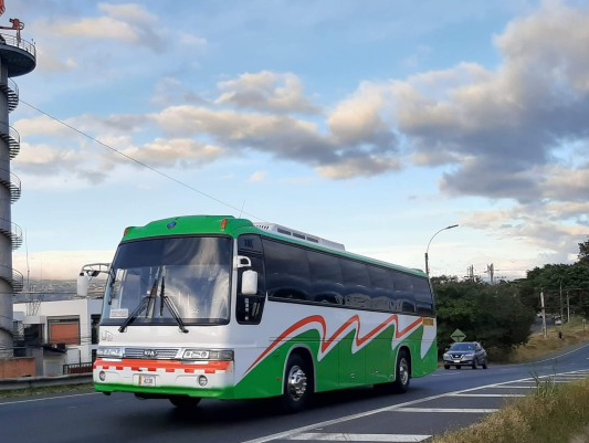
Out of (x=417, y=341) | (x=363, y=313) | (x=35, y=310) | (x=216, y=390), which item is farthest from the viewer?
(x=35, y=310)

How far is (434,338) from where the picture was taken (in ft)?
69.3

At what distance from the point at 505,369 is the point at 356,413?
24306 mm

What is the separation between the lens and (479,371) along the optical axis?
33400mm

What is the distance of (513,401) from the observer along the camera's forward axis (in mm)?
12555

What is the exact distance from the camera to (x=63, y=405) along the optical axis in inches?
589

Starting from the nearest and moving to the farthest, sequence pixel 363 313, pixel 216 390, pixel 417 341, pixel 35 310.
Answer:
pixel 216 390 < pixel 363 313 < pixel 417 341 < pixel 35 310

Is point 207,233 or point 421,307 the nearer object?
point 207,233

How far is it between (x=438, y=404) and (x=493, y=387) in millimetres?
4906

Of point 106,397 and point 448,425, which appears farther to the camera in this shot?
point 106,397

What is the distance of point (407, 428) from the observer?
1145 centimetres

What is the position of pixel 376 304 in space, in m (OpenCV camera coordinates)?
(1.79, 1.82, 17.13)

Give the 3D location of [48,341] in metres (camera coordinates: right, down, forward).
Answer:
(-23.51, 11.50, 74.48)

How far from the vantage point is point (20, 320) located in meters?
72.1

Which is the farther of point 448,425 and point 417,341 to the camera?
point 417,341

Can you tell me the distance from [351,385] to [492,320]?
54.5 metres

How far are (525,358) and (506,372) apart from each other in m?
44.0

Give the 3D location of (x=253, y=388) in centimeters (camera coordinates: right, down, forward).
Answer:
(-62, 253, 1184)

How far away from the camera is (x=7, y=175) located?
5308cm

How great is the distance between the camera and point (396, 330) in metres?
18.2

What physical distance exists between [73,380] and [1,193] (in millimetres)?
34537

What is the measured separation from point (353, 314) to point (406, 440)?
18.7ft

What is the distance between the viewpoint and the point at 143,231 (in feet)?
41.6
